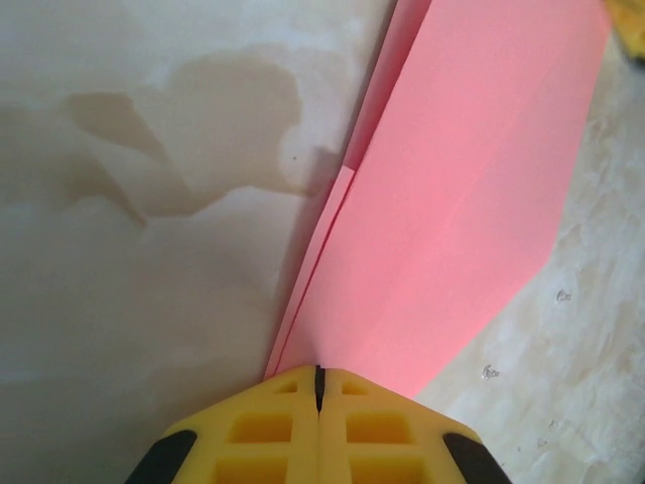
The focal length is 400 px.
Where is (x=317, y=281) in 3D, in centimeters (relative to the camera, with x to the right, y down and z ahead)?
(0.0, 0.8, 8.8)

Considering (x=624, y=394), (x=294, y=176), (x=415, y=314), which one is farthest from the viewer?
(x=624, y=394)

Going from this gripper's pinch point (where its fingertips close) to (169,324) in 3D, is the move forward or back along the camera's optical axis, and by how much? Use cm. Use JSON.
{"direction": "back", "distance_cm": 2.1}

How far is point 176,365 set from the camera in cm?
7.5

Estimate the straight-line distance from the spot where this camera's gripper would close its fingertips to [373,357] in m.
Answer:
0.018

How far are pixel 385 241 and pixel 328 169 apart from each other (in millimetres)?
24

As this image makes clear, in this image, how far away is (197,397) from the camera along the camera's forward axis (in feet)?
0.258

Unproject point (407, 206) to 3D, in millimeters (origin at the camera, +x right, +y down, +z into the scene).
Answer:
(23, -10, 99)

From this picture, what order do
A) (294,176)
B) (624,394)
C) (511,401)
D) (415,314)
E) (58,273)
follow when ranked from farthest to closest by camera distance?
(624,394)
(511,401)
(415,314)
(294,176)
(58,273)

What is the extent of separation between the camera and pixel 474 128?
0.108 metres

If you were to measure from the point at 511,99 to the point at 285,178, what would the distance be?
0.078 metres

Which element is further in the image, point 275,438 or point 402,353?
point 402,353

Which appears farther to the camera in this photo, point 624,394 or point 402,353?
point 624,394

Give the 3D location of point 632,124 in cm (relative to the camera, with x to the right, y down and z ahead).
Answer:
(13.8, -5.3, 17.1)

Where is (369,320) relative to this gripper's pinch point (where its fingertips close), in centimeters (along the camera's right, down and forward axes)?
(1.3, -1.5, 0.6)

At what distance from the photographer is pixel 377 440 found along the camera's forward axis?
0.073 meters

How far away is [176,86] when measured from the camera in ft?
0.212

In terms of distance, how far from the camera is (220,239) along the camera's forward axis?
0.075 m

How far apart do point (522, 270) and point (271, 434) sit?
110 mm

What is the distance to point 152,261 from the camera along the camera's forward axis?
0.068 meters

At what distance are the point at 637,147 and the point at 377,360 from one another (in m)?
0.167

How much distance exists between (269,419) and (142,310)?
30 millimetres

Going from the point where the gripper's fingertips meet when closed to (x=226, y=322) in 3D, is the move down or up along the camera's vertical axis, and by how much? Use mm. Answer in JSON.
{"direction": "up", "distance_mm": 19}

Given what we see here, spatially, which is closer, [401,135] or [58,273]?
[58,273]

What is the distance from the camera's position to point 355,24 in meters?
0.081

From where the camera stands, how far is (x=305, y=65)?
77mm
